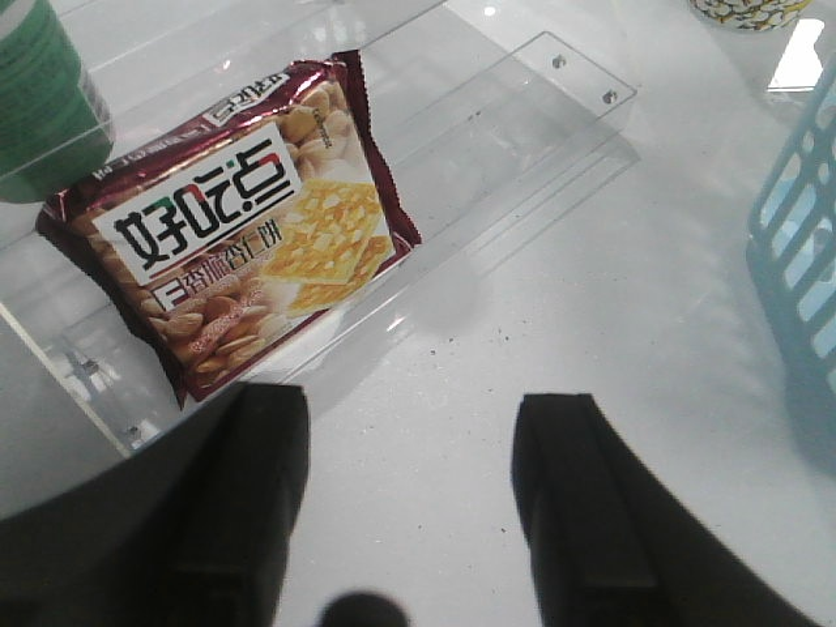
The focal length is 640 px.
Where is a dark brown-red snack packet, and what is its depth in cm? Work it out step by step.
Position in the image: (222, 234)
Edges: (117, 304), (377, 149)
Size in the image = √((377 - 117)² + (304 - 149)²) = 303 px
Real size ≈ 13.4 cm
Distance = focal length · real size / size in the image = 640 · 13.4 / 303 = 28.3 cm
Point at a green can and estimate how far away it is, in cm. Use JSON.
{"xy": [56, 137], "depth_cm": 25.3}
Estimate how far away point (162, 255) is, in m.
0.258
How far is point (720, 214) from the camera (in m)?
0.389
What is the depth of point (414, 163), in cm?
41.5
